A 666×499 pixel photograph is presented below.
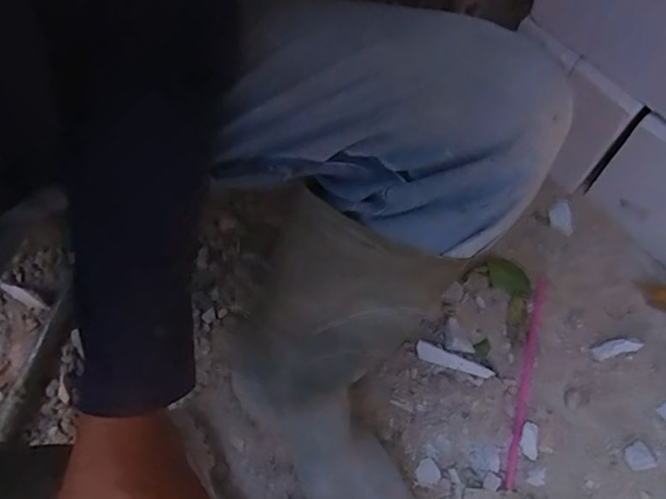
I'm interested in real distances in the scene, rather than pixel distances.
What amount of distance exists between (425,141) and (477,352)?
0.382 meters

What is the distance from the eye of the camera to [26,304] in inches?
27.14

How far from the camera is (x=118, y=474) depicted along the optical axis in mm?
300

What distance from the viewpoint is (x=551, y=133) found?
1.062 feet

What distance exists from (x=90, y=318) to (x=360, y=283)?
0.204 metres

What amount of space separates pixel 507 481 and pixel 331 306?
29.8cm

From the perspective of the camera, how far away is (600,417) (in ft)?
1.993

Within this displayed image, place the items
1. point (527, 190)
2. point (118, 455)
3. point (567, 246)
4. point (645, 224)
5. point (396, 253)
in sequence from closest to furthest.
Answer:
point (118, 455), point (527, 190), point (396, 253), point (645, 224), point (567, 246)

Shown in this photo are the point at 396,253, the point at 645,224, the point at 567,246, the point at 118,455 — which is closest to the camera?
the point at 118,455

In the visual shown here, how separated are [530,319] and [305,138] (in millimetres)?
418

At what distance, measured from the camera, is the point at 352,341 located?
0.520 m

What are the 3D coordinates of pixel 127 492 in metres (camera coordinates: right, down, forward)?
(-0.110, 0.130, 0.297)

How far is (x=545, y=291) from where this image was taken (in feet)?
2.235

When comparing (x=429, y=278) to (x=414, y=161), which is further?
(x=429, y=278)

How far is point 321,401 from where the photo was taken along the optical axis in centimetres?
54.3

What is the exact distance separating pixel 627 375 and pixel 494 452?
183 millimetres

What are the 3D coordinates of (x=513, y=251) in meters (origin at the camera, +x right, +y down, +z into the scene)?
(0.234, 0.003, 0.694)

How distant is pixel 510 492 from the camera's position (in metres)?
0.578

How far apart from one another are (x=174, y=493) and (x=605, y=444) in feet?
1.621

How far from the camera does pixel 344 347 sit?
52.6 centimetres

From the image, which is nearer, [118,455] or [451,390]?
[118,455]

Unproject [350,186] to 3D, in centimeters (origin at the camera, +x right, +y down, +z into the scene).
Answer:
(1.3, -4.4, 38.6)

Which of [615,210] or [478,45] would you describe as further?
[615,210]
